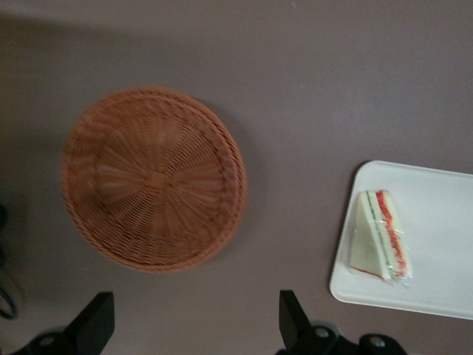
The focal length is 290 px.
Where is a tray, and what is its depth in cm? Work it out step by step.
Pixel: (435, 222)
Endpoints: (399, 309), (419, 167)
Size in pixels = sqrt((419 - 399)^2 + (309 - 167)^2) = 143 px
True size: about 26.3 cm
Distance from the camera = focal length * true size / size in pixels = 290 * 26.3 / 143 = 53.3 cm
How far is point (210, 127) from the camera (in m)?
0.431
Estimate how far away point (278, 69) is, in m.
0.452
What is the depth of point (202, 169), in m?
0.465
